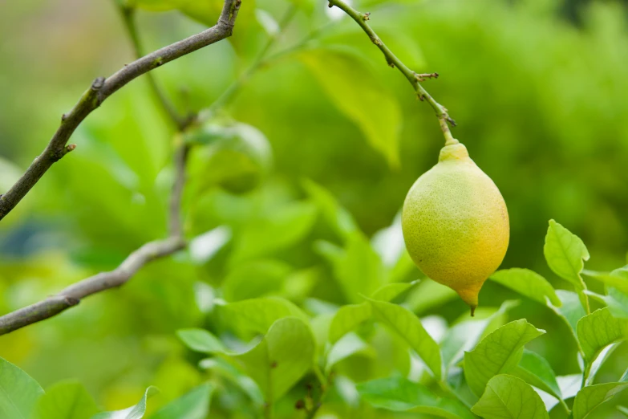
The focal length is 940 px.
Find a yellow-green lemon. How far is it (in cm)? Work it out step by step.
Pixel: (456, 224)
Endpoints: (447, 145), (472, 314)
Span in the image = sqrt((472 - 447)**2 + (314 - 145)**2) = 171 px
Real span ~ 9.0 cm
Depth = focal length * real span / span in the image = 940 * 9.0 / 171 = 49.5 cm
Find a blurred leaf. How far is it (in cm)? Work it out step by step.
Pixel: (358, 98)
Endpoints: (318, 50), (399, 164)
Span in the image = sqrt((399 - 318)**2 + (164 - 50)**2) = 140 px
Real span ~ 10.1 cm
Depth = focal length * real span / span in the image = 940 * 10.1 / 140 = 67.8 cm
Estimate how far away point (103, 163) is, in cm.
83.5
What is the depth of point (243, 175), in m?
0.76
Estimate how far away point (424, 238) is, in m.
0.50
